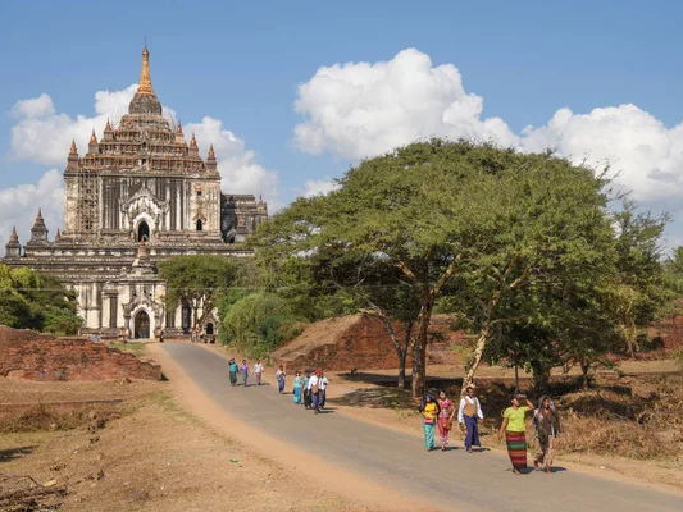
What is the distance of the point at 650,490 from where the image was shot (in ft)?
41.2

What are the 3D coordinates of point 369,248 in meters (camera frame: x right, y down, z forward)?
(0.73, -0.18, 21.53)

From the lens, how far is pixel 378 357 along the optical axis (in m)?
35.2

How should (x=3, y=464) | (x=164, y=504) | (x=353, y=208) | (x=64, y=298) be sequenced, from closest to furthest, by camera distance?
1. (x=164, y=504)
2. (x=3, y=464)
3. (x=353, y=208)
4. (x=64, y=298)

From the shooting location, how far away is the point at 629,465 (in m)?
15.0

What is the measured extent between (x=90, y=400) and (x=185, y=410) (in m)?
4.13

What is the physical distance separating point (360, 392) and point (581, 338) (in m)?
7.39

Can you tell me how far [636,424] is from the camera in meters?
18.5

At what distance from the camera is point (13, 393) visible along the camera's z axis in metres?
26.6

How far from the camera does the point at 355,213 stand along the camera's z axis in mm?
23475

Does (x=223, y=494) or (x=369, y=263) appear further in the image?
(x=369, y=263)

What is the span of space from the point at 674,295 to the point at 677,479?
48.2 feet

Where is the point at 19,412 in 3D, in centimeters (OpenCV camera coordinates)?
(-930, 454, 2405)

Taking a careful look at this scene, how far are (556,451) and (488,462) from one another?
227cm

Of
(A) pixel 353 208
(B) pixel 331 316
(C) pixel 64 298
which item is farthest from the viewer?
(C) pixel 64 298

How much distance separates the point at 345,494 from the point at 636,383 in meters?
20.9

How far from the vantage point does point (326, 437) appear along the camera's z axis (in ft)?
59.4

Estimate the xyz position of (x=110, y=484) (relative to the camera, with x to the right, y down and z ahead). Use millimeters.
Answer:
(-4095, 4061, 14790)

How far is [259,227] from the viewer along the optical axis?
25.5 m

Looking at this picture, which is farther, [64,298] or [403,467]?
[64,298]

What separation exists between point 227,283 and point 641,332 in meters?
39.0

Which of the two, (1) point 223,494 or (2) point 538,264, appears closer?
(1) point 223,494

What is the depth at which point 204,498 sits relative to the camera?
42.2ft
